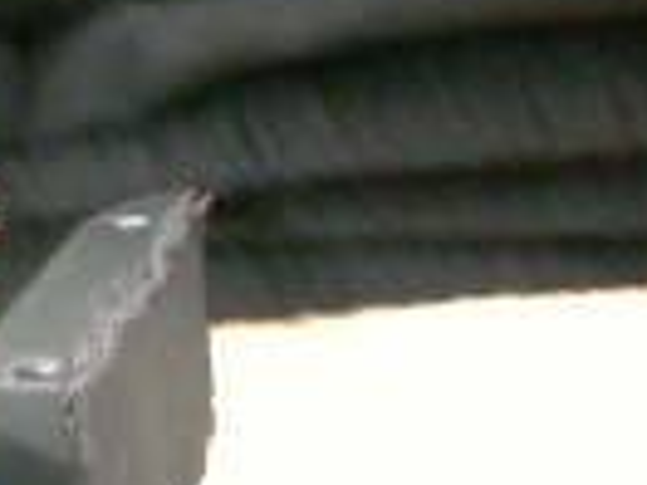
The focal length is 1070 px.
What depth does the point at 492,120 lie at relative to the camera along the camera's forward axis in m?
0.12

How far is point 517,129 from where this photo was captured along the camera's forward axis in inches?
4.89

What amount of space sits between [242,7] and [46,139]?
3.1 cm

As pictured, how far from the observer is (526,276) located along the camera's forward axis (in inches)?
5.21

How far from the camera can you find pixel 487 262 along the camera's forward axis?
0.13 metres

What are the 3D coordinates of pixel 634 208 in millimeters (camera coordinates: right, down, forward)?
(38, -4, 127)

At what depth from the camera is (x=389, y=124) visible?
126mm

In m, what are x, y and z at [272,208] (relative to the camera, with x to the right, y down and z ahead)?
(-0.006, -0.004, 0.129)

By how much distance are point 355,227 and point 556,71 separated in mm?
31

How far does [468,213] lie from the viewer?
13.0 centimetres

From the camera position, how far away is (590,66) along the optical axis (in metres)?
0.12

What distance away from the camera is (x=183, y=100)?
5.05 inches

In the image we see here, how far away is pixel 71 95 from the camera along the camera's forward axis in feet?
0.42

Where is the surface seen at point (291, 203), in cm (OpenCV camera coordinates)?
(-0.4, -0.5, 13.0)
